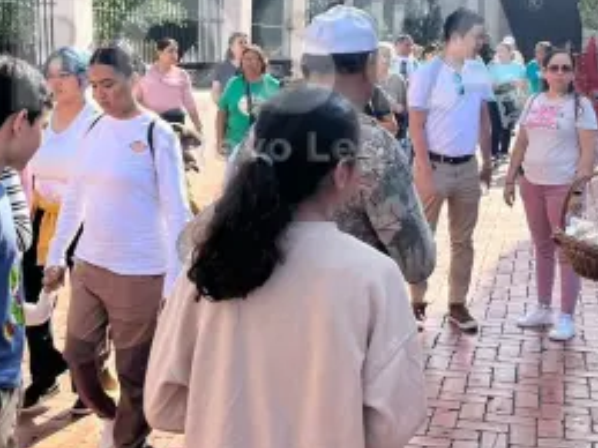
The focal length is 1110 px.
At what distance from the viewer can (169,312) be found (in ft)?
7.29

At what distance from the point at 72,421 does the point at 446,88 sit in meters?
3.01

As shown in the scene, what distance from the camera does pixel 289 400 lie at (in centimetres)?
213

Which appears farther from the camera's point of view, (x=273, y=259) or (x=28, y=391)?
(x=28, y=391)

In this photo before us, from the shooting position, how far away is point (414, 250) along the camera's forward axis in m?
3.19

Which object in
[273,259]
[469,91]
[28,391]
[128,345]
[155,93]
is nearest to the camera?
[273,259]

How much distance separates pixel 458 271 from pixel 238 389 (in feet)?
15.5

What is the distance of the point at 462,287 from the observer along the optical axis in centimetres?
678

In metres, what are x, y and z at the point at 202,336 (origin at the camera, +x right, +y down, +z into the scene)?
(-0.19, 0.22, 2.16)

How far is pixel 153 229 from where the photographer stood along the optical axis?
4.23 meters

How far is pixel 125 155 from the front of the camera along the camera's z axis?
13.7 ft

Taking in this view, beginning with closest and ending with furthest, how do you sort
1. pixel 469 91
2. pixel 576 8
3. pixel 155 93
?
pixel 469 91 < pixel 155 93 < pixel 576 8

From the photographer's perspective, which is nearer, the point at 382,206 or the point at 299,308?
the point at 299,308

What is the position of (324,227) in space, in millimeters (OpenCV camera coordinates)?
(47, 6, 2092)

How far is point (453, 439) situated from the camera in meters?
4.93

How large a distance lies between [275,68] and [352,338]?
14.5m

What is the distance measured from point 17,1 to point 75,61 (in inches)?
202

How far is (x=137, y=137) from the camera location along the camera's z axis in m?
4.19

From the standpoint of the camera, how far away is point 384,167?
3.12 meters

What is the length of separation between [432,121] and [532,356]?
1.49 m

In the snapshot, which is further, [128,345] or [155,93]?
[155,93]

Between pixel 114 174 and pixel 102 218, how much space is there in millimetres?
177

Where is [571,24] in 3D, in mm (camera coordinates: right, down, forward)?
(8500, -6237, 34355)
